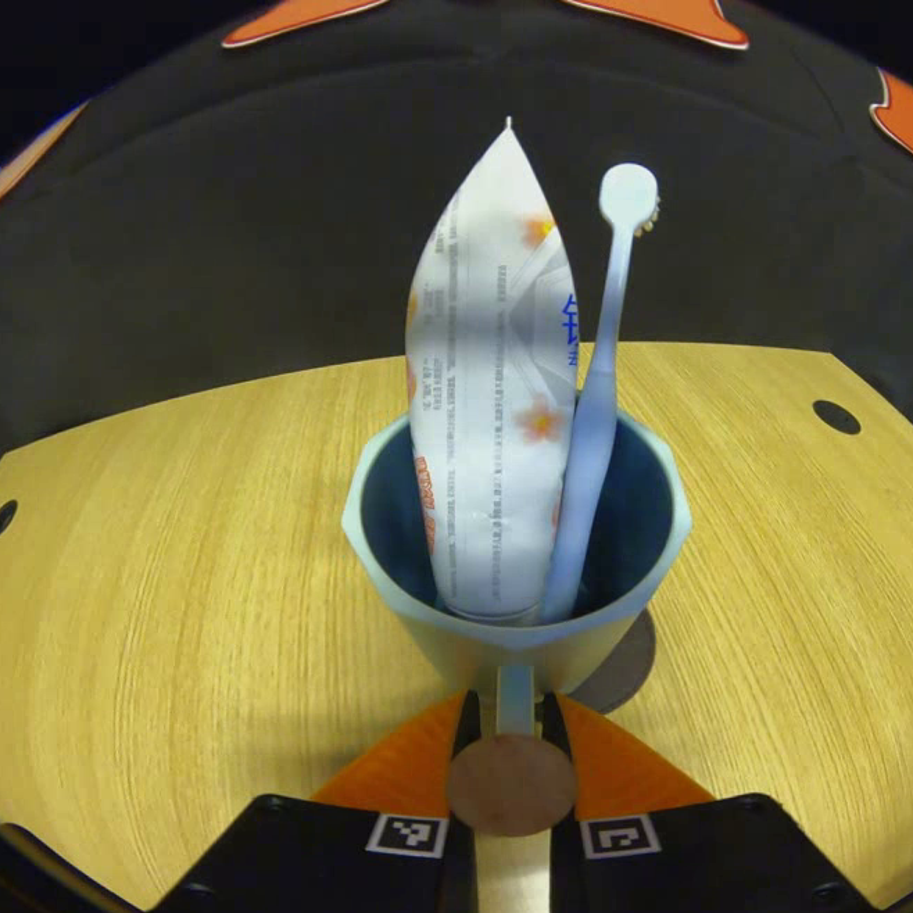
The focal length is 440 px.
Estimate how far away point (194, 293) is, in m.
0.247
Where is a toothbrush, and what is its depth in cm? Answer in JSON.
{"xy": [627, 185], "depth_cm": 8.5}
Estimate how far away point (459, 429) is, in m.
0.091
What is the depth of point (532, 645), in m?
0.092
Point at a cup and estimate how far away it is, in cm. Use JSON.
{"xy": [640, 518], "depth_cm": 12.4}
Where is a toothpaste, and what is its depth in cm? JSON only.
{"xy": [491, 293], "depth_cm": 7.7}
